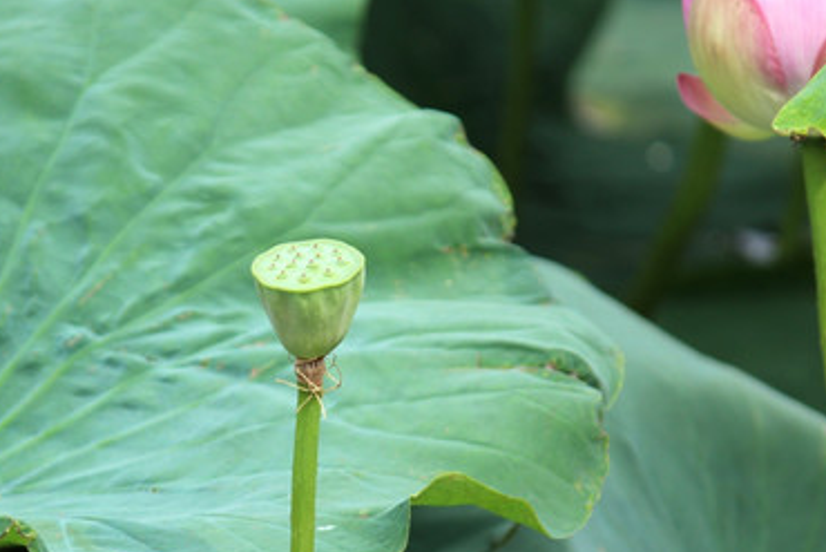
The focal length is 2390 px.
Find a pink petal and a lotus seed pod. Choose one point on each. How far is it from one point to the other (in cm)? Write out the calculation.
Pink petal: pixel (735, 43), depth ~ 133.3 cm
Lotus seed pod: pixel (309, 293), depth ~ 107.6 cm
Gap in the image plane ~ 27.8 cm
Depth gap = 133.3 - 107.6 = 25.7 cm
Distance = sqrt(gap in the image plane**2 + depth gap**2) = sqrt(27.8**2 + 25.7**2) = 37.9 cm
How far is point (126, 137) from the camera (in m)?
1.529
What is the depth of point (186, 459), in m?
1.370
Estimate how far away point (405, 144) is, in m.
1.543
